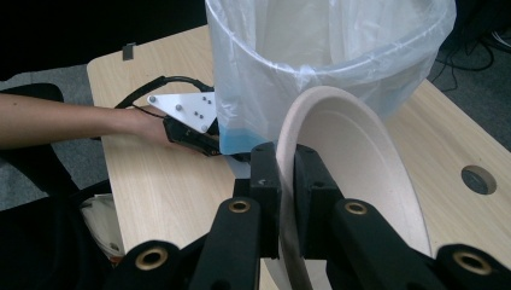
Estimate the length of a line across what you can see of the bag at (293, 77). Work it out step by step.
True size ≈ 19.8 cm
Opposite edges: (215, 77), (424, 77)
Size in the image = 424 - 215 = 209 px
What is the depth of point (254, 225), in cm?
6.4
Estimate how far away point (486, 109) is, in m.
1.32
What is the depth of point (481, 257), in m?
0.05
